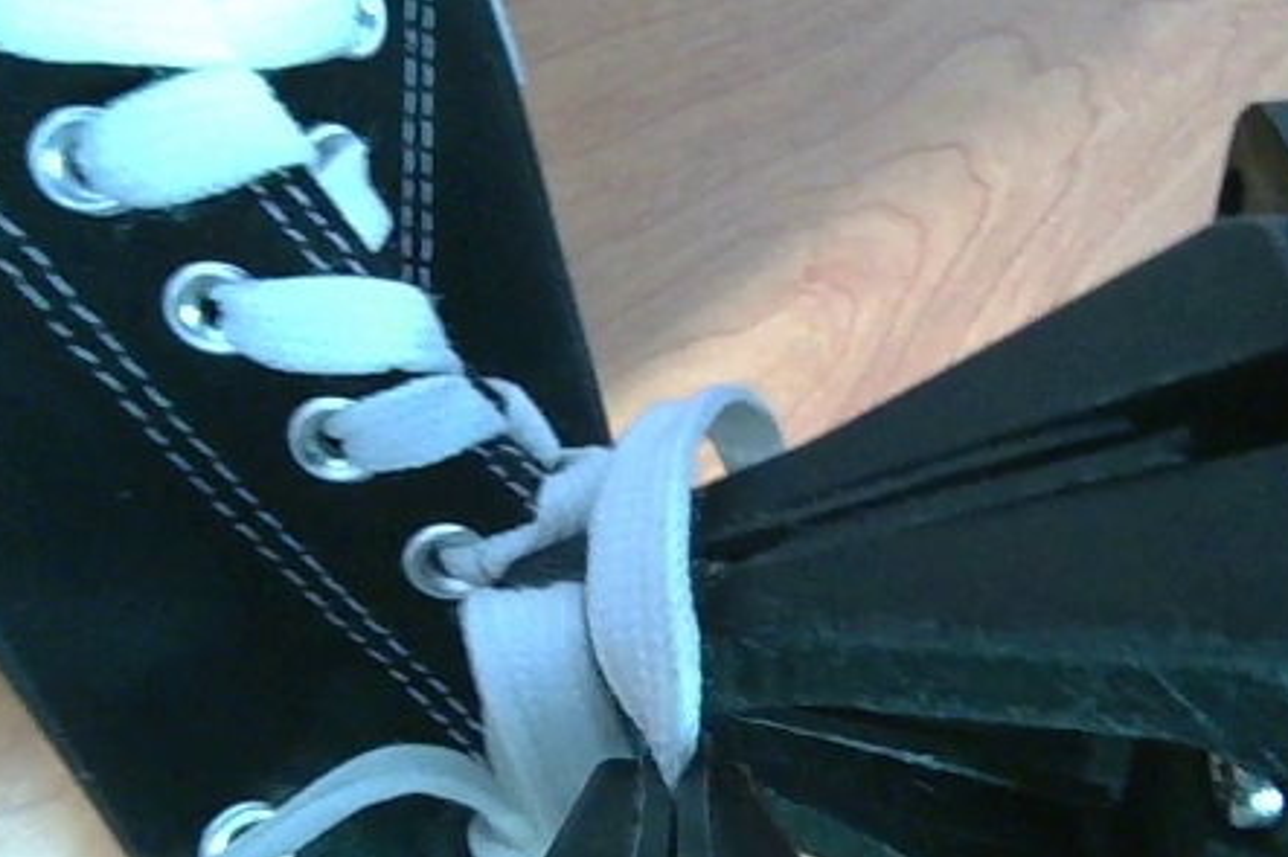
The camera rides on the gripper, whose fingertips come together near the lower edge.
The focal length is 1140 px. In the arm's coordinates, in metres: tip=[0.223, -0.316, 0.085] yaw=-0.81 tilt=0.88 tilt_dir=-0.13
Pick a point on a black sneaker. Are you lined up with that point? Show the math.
Black sneaker: pixel (158, 262)
Spot straight below the gripper: (474, 768)
Offset right in the picture: about -0.032 m
Offset up in the picture: about 0.049 m
Picture right, in the arm's axes = (cos(yaw), sin(yaw)) = (cos(-0.81), sin(-0.81)) = (0.689, -0.724)
Picture up, in the arm's axes = (-sin(yaw), cos(yaw)) = (0.724, 0.689)
Move = offset right * picture right + offset up * picture up = -0.032 * (0.689, -0.724) + 0.049 * (0.724, 0.689) = (0.013, 0.057) m
Target = tip + move = (0.223, -0.316) + (0.013, 0.057) = (0.236, -0.259) m
Length of the move = sqrt(0.013^2 + 0.057^2) = 0.058 m
Lined up (within 0.02 m)? 0.058 >= 0.02, so no
